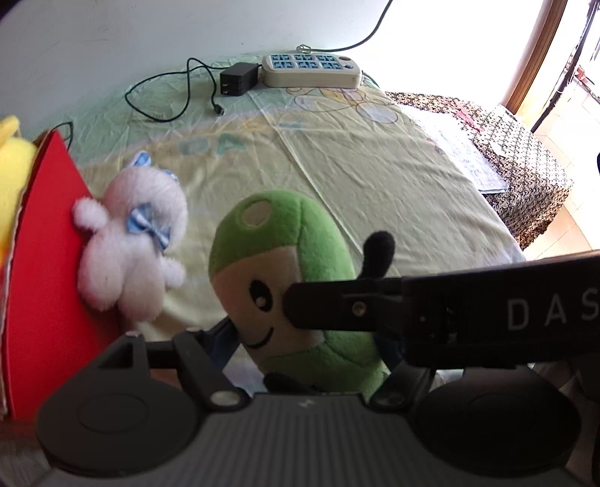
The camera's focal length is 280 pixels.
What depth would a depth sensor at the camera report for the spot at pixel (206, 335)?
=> That's 11 cm.
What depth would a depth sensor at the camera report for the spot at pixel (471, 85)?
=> That's 76 cm.
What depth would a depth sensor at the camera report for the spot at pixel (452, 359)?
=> That's 7 cm.
